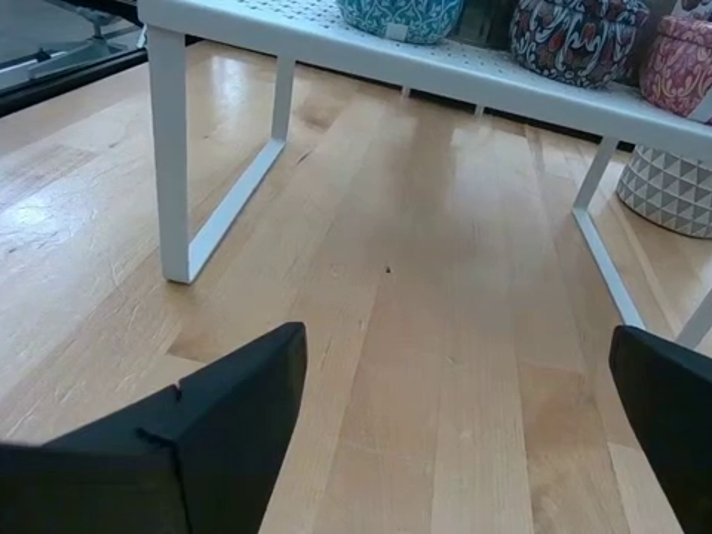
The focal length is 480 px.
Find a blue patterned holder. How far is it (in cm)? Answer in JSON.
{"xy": [426, 24], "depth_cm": 21.3}
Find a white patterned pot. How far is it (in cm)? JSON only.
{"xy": [693, 195], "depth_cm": 48.0}
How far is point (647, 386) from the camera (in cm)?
9.2
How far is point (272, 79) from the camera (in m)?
0.591
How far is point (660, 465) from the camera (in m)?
0.088
